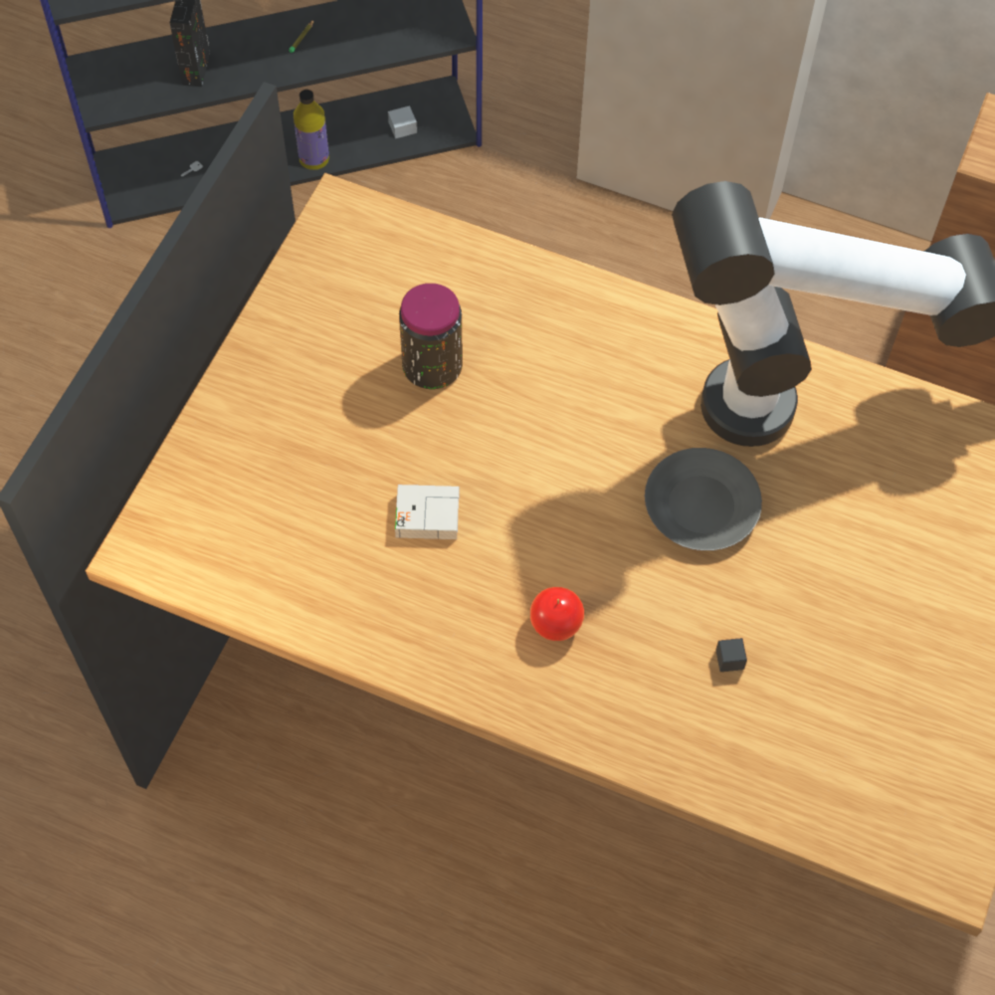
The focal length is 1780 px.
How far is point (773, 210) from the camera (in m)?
3.813
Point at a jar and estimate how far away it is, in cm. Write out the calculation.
Position in the image: (431, 335)
Opposite edges: (400, 335), (462, 335)
Size in the image = 462 - 400 = 62 px
Real size: about 8.4 cm
Distance = focal length * real size / size in the image = 1780 * 8.4 / 62 = 241.2 cm
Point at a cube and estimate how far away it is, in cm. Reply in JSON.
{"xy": [731, 655], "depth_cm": 228.2}
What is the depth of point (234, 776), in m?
3.185
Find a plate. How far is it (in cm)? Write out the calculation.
Position in the image: (702, 498)
Opposite edges: (645, 498), (761, 498)
Size in the image = 761 - 645 = 116 px
Real size: about 15.8 cm
Distance = focal length * real size / size in the image = 1780 * 15.8 / 116 = 242.4 cm
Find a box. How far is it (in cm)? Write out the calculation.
Position in the image: (427, 511)
Opposite edges: (396, 511), (458, 513)
Size in the image = sqrt((458 - 396)^2 + (513 - 511)^2) = 62 px
Real size: about 8.3 cm
Distance = focal length * real size / size in the image = 1780 * 8.3 / 62 = 238.3 cm
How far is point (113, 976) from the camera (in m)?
3.011
